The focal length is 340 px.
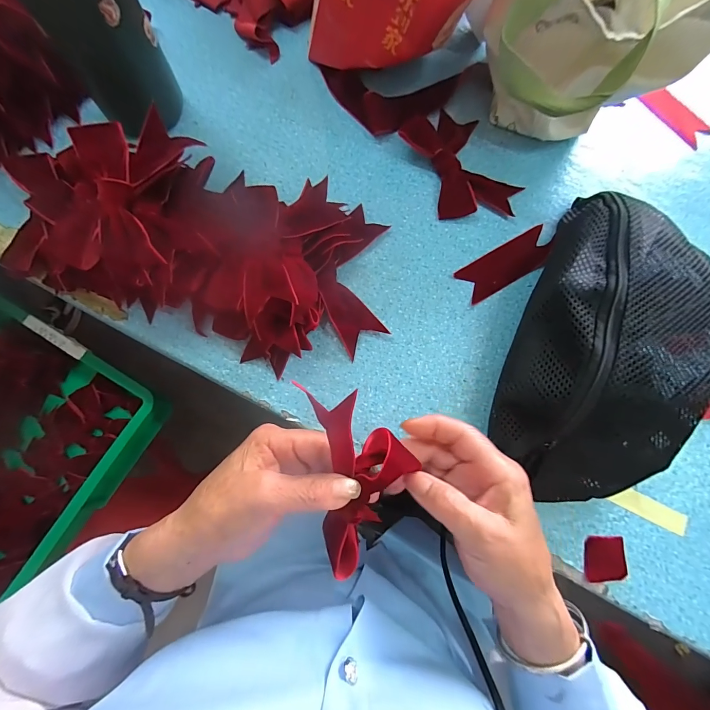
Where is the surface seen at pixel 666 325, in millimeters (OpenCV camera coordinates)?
(223, -21, 243)

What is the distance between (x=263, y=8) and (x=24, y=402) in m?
0.611

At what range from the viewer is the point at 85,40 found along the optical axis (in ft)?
0.904

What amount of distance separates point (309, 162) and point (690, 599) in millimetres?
528

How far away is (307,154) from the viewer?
0.366 m

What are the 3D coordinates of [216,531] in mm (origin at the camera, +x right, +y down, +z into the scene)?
(-79, 101, 193)

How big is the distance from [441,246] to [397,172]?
9.7cm

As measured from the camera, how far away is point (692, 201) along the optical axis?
36.7cm

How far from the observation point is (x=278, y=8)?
387 mm

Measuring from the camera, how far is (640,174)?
375mm

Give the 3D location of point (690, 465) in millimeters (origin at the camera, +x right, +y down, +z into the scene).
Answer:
(300, 99, 303)

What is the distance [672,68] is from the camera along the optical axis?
0.294m

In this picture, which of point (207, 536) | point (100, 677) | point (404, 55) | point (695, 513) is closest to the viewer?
point (207, 536)

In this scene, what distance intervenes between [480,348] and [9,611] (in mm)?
392

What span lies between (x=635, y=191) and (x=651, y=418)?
0.875 ft

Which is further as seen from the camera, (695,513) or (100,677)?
(695,513)

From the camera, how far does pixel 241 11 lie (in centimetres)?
40.0

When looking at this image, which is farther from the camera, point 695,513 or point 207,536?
point 695,513

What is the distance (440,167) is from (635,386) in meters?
0.272

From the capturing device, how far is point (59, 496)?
1.598 feet

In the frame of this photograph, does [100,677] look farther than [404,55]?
No

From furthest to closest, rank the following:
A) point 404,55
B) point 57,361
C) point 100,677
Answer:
point 57,361 → point 404,55 → point 100,677

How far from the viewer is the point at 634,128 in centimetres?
39.0
